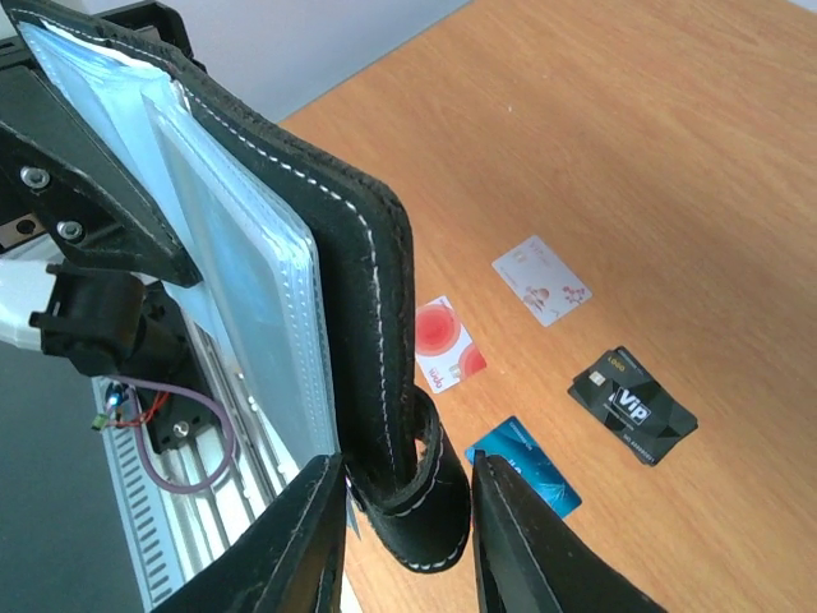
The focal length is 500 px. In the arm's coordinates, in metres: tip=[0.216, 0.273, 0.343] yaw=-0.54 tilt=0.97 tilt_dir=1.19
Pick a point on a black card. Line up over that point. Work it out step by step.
Black card: at (617, 388)
Going straight down, the gripper lands at: (408, 480)
Gap right in the image ~ 0.100 m
Gap up in the image ~ 0.122 m
Image right, in the arm's axes = (cos(yaw), sin(yaw)) = (cos(-0.54), sin(-0.54)) = (0.858, -0.514)
Image up, in the arm's axes = (-sin(yaw), cos(yaw)) = (0.514, 0.858)
Move = gap right * image right + gap up * image up = 0.100 * (0.858, -0.514) + 0.122 * (0.514, 0.858) = (0.149, 0.053) m
New position = tip + move = (0.216, 0.273) + (0.149, 0.053) = (0.365, 0.326) m
Length of the move = sqrt(0.149**2 + 0.053**2) = 0.158 m
Lined up before moving (within 0.02 m)? 0.158 >= 0.02, so no
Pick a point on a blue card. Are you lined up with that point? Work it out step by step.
Blue card: at (508, 441)
Going straight down, the gripper lands at: (408, 480)
Gap right in the image ~ 0.008 m
Gap up in the image ~ 0.084 m
Image right, in the arm's axes = (cos(yaw), sin(yaw)) = (cos(-0.54), sin(-0.54)) = (0.858, -0.514)
Image up, in the arm's axes = (-sin(yaw), cos(yaw)) = (0.514, 0.858)
Move = gap right * image right + gap up * image up = 0.008 * (0.858, -0.514) + 0.084 * (0.514, 0.858) = (0.050, 0.068) m
New position = tip + move = (0.216, 0.273) + (0.050, 0.068) = (0.266, 0.341) m
Length of the move = sqrt(0.050**2 + 0.068**2) = 0.084 m
Lined up (within 0.02 m)? 0.084 >= 0.02, so no
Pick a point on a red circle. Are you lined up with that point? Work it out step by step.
Red circle: at (438, 325)
Going straight down, the gripper lands at: (408, 480)
Gap right in the image ~ -0.048 m (measured in the arm's xy plane; from this camera angle, the point appears right of the landing spot)
Gap up in the image ~ 0.197 m
Image right, in the arm's axes = (cos(yaw), sin(yaw)) = (cos(-0.54), sin(-0.54)) = (0.858, -0.514)
Image up, in the arm's axes = (-sin(yaw), cos(yaw)) = (0.514, 0.858)
Move = gap right * image right + gap up * image up = -0.048 * (0.858, -0.514) + 0.197 * (0.514, 0.858) = (0.060, 0.194) m
New position = tip + move = (0.216, 0.273) + (0.060, 0.194) = (0.276, 0.467) m
Length of the move = sqrt(0.060**2 + 0.194**2) = 0.203 m
Lined up (within 0.02 m)? 0.203 >= 0.02, so no
